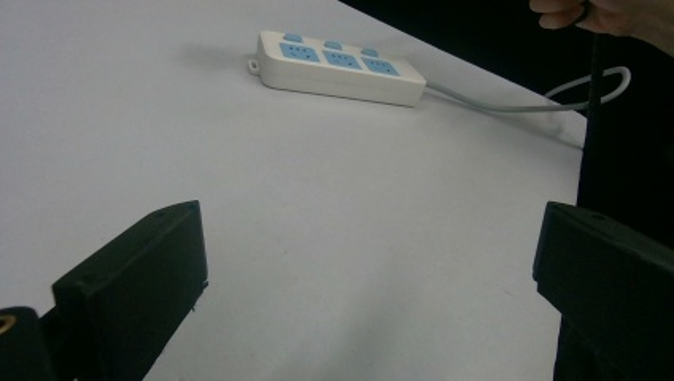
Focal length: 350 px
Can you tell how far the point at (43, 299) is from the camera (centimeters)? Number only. 13.4
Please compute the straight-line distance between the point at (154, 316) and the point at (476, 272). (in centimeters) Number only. 18.7
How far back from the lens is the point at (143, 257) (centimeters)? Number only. 6.8
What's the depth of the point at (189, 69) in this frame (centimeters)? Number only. 29.7
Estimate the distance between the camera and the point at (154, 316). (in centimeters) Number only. 7.2
